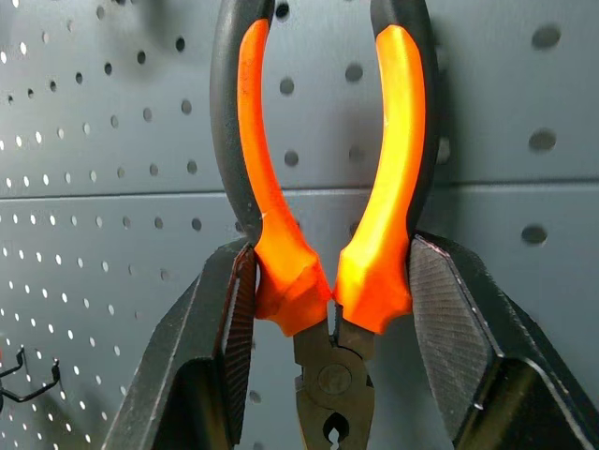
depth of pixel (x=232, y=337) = 0.07 meters.
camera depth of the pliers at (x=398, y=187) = 0.09 meters.
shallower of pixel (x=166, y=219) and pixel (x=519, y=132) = Pixel (x=519, y=132).
